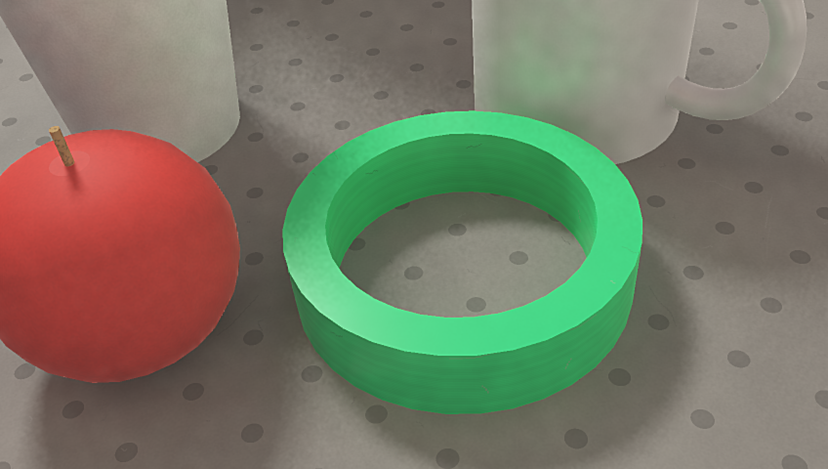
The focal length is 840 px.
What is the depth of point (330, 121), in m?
0.315
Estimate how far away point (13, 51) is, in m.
0.371
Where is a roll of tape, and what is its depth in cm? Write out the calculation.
Location: (476, 347)
Endpoints: (286, 262), (638, 262)
Span in pixels = 638 - 286 = 352 px
True span: about 9.3 cm
Depth = focal length * true span / span in pixels = 840 * 9.3 / 352 = 22.2 cm
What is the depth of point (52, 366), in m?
0.206
